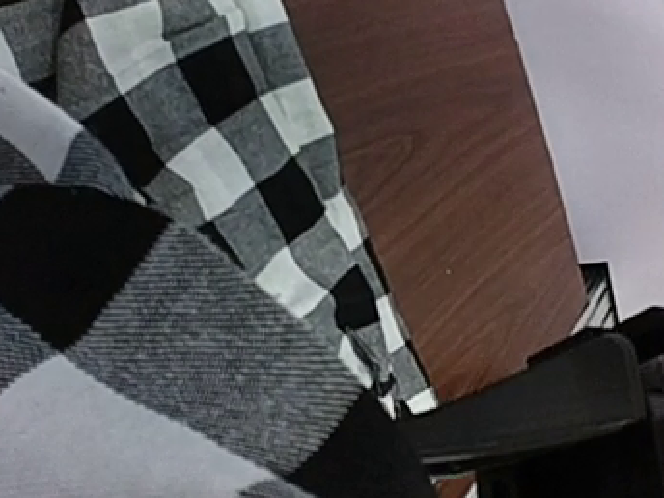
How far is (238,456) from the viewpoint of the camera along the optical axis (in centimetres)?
8.3

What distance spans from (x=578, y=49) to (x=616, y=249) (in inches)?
10.05

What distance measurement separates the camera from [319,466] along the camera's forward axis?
0.082m

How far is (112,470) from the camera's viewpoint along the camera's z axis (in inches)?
3.39

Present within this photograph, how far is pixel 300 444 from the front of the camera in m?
0.083

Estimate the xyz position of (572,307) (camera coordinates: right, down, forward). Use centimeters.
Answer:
(26.9, 6.8, 69.4)

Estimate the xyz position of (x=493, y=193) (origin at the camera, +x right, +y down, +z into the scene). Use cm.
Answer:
(14.7, -5.0, 57.9)

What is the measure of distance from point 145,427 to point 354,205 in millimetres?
343

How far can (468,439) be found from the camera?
112 mm

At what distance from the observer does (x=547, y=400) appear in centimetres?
11.6

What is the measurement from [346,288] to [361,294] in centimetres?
1.2

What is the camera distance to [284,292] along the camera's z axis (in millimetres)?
351

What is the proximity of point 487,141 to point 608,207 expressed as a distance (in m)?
0.244

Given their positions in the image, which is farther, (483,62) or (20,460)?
(483,62)

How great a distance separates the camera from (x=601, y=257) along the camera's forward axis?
776mm

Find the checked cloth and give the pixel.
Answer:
(56, 122)

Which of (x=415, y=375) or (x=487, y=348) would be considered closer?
(x=415, y=375)

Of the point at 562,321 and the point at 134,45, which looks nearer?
the point at 134,45
